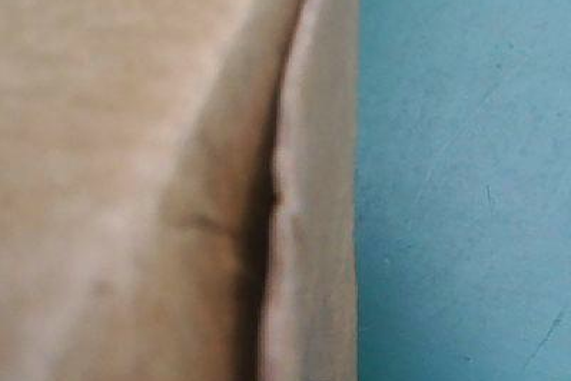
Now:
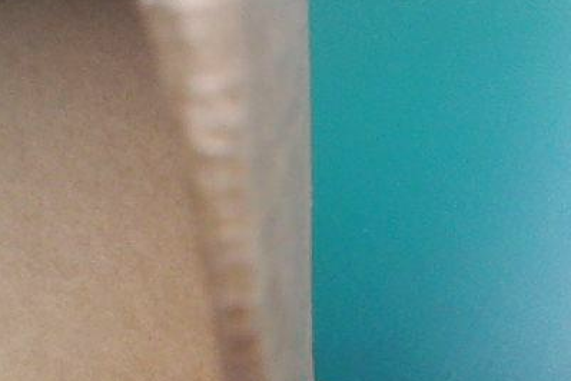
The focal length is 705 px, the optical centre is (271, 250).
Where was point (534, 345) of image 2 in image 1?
[390, 35]
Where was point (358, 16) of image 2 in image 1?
out of view
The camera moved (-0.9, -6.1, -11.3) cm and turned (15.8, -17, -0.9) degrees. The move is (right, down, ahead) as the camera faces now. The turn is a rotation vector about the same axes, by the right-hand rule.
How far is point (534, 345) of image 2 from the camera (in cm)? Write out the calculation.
Same point in image 1: (390, 35)
Lens distortion: small
Corrected for the turn = (390, 35) rotated by (-15.8, 17, 0.9) degrees = (616, 230)
Parallax in y = 230 − 345 = -115 px
Pixels from centre = 230 − 250 = -20 px
Depth = (focal length × move down − pixels from centre × move ahead) ÷ parallax = (705 × (-6.1) − (-20) × (-11.3)) ÷ (-115) = (-4300.5 − 226) ÷ (-115) = -4526.5 ÷ (-115) = 39.4 cm
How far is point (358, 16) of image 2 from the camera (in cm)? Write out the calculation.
Same point in image 1: out of view, so can't triangulate
Depth ≈ 52.5 cm
